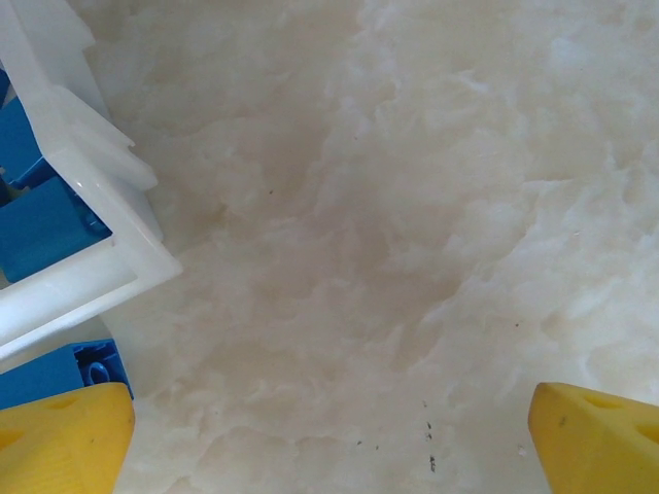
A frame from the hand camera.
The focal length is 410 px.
- To slide the blue lego at <76, 365> to the nearest side edge of the photo, which way should it move, left or right?
- left
- If the white plastic three-bin tray at <54, 112> slid sideways at a constant speed, which way, right or left, would get it out of the photo sooner?
- left
- Would the blue lego at <76, 365> be left of centre in a horizontally flipped copy of this image?
- no
